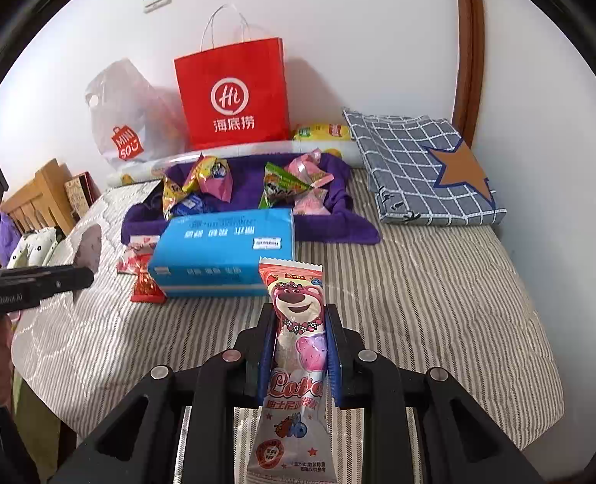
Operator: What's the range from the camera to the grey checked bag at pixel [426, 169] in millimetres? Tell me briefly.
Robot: About 380 millimeters from the camera.
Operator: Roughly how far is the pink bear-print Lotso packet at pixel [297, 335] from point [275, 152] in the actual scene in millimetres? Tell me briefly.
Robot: Estimated: 405 millimeters.
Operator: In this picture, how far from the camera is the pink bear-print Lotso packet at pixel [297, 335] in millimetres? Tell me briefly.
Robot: Close to 101 millimeters.
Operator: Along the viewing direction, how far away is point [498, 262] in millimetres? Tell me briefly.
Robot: 266 millimeters from the camera.
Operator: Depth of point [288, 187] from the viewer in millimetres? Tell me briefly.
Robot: The depth is 325 millimeters.
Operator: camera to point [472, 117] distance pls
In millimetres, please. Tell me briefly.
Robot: It's 434 millimeters away.
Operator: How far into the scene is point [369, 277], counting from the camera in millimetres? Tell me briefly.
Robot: Looks like 263 millimeters.
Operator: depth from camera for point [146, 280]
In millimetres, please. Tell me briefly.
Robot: I'd say 243 millimeters.
